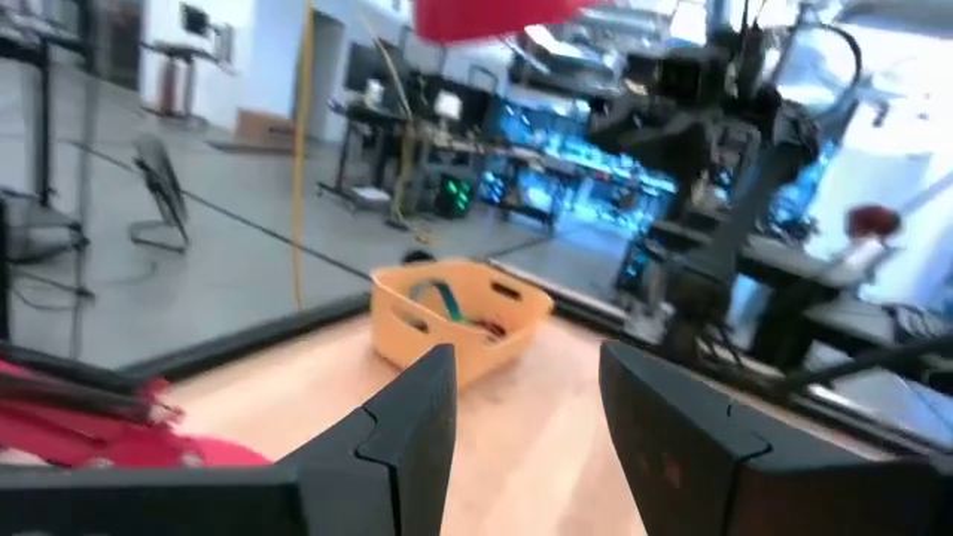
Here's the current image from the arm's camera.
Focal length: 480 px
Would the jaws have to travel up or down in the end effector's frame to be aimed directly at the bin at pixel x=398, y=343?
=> Down.
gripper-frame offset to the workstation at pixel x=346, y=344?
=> 15.0 centimeters to the left, 18.3 centimeters down and 34.4 centimeters forward.
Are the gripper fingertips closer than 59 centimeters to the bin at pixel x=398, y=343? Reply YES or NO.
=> YES.
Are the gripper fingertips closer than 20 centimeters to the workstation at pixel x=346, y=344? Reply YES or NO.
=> NO.
